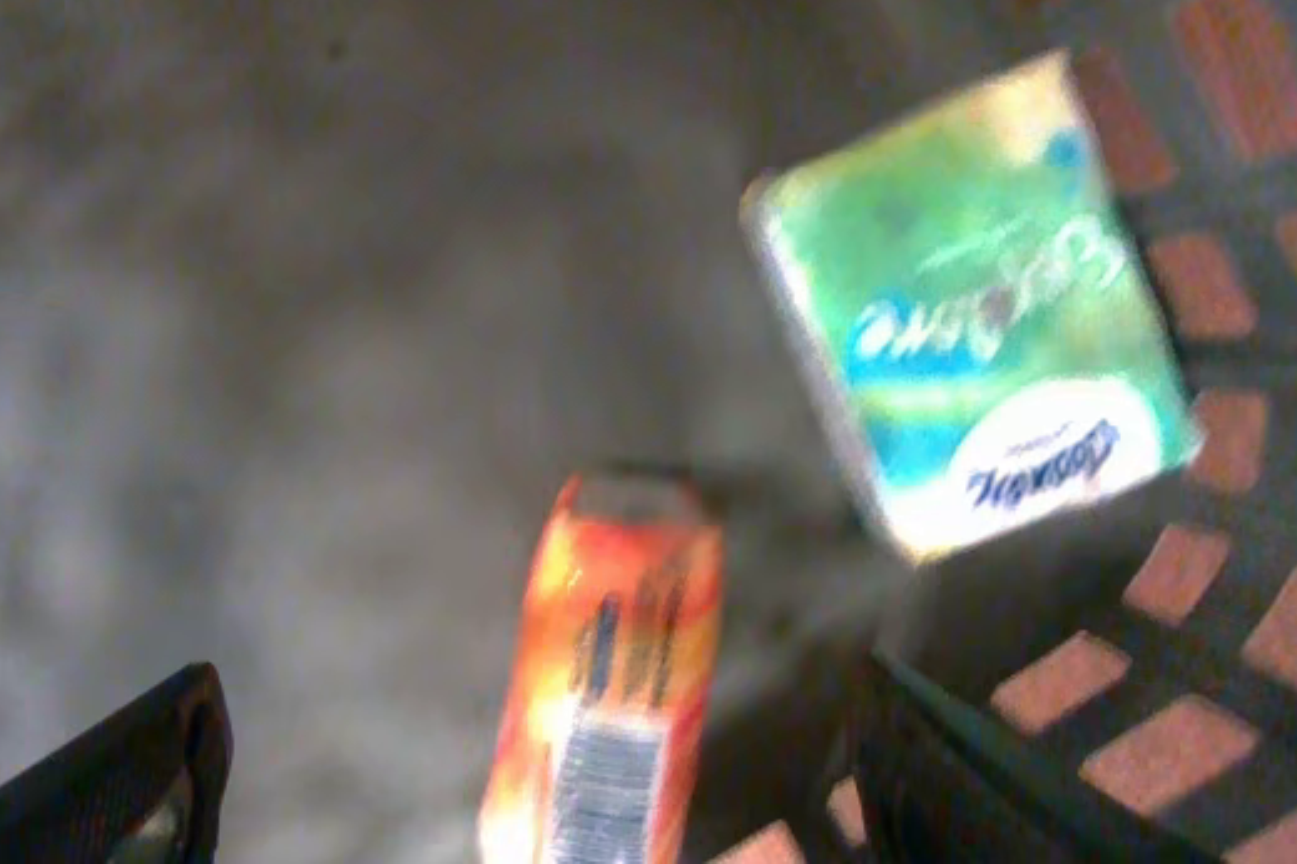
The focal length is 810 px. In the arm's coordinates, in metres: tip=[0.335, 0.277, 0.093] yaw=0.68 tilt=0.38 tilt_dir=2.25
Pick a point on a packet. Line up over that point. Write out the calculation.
Packet: at (944, 245)
Where the gripper would land: (540, 556)
Gap right in the image ≈ 0.066 m
Gap up in the image ≈ 0.059 m
Image right, in the arm's axes = (cos(yaw), sin(yaw)) = (cos(0.68), sin(0.68)) = (0.778, 0.629)
Image up, in the arm's axes = (-sin(yaw), cos(yaw)) = (-0.629, 0.778)
Move = gap right * image right + gap up * image up = 0.066 * (0.778, 0.629) + 0.059 * (-0.629, 0.778) = (0.014, 0.087) m
Target = tip + move = (0.335, 0.277) + (0.014, 0.087) = (0.349, 0.364) m
Length of the move = sqrt(0.014^2 + 0.087^2) = 0.088 m
Lined up before the move (within 0.02 m)? 0.088 >= 0.02, so no
